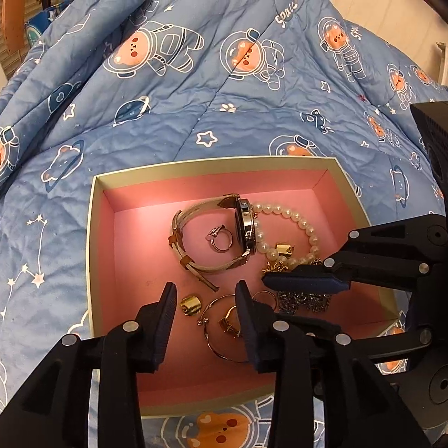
Before I do anything, I need to know how wide the beige-strap watch is. I need it in millimetres. Answer: 63 mm
